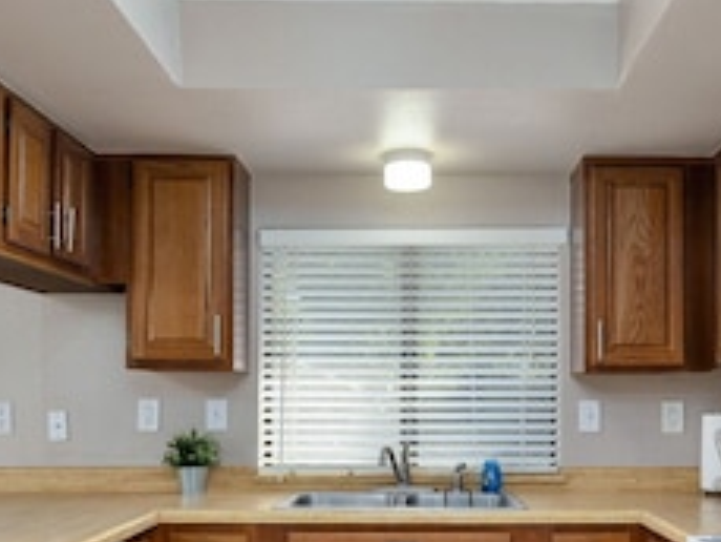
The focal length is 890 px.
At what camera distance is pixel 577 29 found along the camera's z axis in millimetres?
2530

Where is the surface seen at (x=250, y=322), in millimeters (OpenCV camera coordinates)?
(-405, 219, 3433)

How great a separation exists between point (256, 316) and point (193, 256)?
0.39 meters

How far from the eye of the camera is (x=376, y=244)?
3.46 metres

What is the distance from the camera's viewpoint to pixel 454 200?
3474 millimetres

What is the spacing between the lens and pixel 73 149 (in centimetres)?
310

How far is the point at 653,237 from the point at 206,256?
1.57 metres

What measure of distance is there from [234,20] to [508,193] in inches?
52.3

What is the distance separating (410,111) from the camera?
9.04 ft

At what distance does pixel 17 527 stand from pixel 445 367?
1.64 metres

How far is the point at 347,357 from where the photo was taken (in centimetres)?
344

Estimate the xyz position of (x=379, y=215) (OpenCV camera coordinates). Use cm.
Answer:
(9, -19, 349)

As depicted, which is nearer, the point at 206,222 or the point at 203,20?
the point at 203,20

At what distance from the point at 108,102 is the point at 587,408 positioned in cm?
196

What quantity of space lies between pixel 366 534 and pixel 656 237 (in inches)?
56.7

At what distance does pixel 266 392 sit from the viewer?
342 centimetres

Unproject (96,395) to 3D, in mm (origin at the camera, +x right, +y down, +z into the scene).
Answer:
(-980, 489, 3399)

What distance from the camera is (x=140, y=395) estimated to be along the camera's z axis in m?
3.40

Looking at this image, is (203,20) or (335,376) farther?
(335,376)

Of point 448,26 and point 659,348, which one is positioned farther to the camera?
point 659,348

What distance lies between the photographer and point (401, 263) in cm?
348
